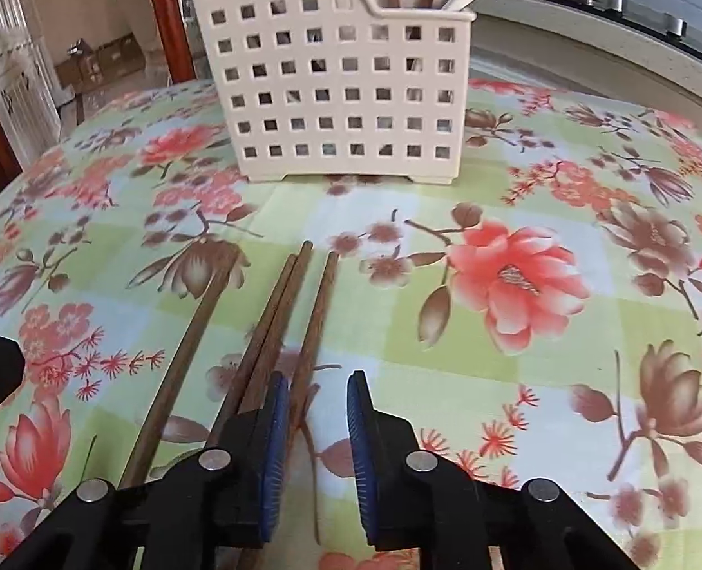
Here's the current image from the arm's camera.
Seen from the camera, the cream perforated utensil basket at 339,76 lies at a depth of 19.4 cm.
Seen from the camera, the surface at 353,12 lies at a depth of 16.6 cm.
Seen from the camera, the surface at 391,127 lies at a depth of 21.6 cm.
